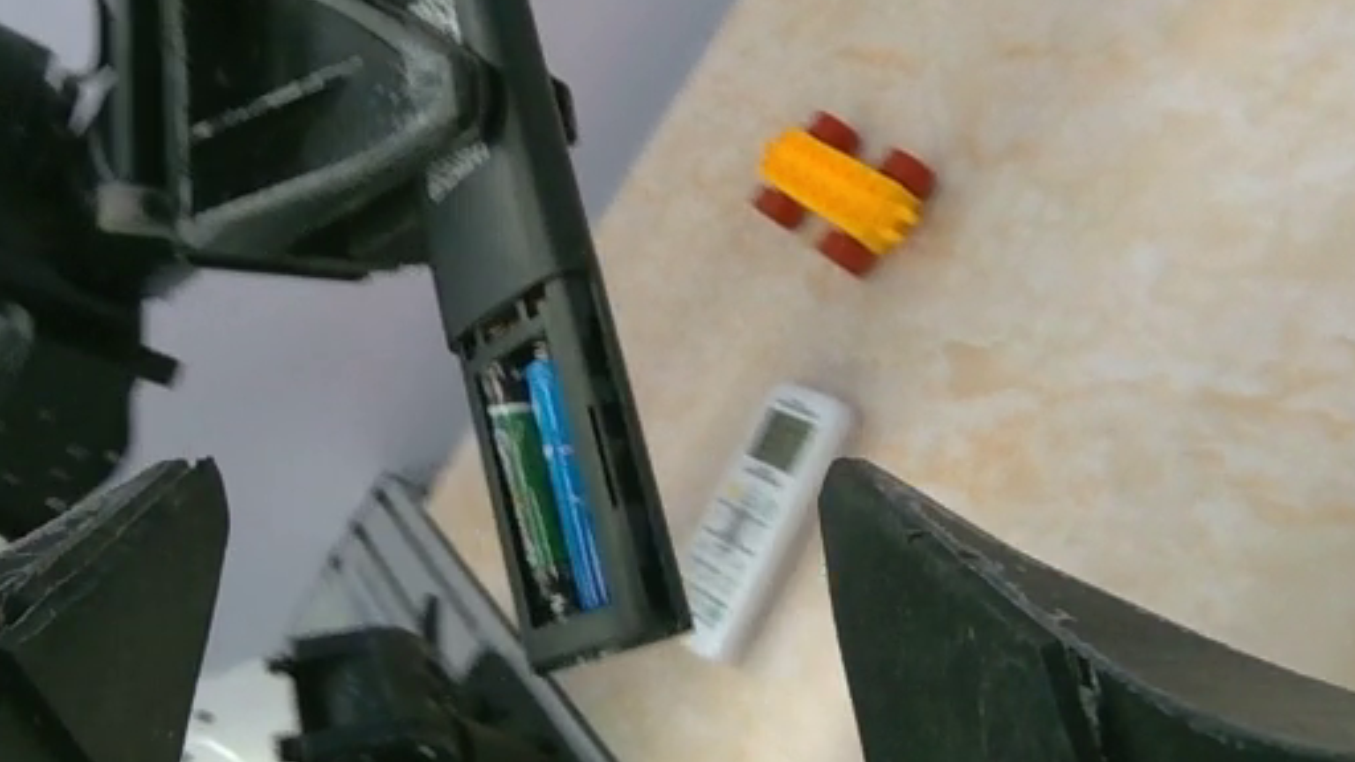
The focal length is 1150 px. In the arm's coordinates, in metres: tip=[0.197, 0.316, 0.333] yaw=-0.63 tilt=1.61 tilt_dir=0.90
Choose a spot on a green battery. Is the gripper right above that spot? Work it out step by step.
Green battery: at (514, 435)
Going straight down, the gripper lands: below the picture
Error right in the picture ≈ -0.026 m
Error up in the picture ≈ 0.036 m
Picture right, in the arm's axes = (cos(yaw), sin(yaw)) = (cos(-0.63), sin(-0.63)) = (0.808, -0.589)
Picture up, in the arm's axes = (-sin(yaw), cos(yaw)) = (0.589, 0.808)
Move = error right · picture right + error up · picture up = -0.026 · (0.808, -0.589) + 0.036 · (0.589, 0.808) = (0.000, 0.044) m
Goal = tip + move = (0.197, 0.316) + (0.000, 0.044) = (0.197, 0.360) m
Distance to move = √(0.000² + 0.044²) = 0.044 m
Lined up (within 0.02 m)? 0.044 ≥ 0.02, so no
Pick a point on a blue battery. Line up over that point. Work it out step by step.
Blue battery: at (578, 527)
Going straight down, the gripper lands: below the picture
Error right in the picture ≈ -0.020 m
Error up in the picture ≈ 0.017 m
Picture right, in the arm's axes = (cos(yaw), sin(yaw)) = (cos(-0.63), sin(-0.63)) = (0.808, -0.589)
Picture up, in the arm's axes = (-sin(yaw), cos(yaw)) = (0.589, 0.808)
Move = error right · picture right + error up · picture up = -0.020 · (0.808, -0.589) + 0.017 · (0.589, 0.808) = (-0.006, 0.026) m
Goal = tip + move = (0.197, 0.316) + (-0.006, 0.026) = (0.191, 0.342) m
Distance to move = √((-0.006)² + 0.026²) = 0.027 m
Lined up already (within 0.02 m)? 0.027 ≥ 0.02, so no
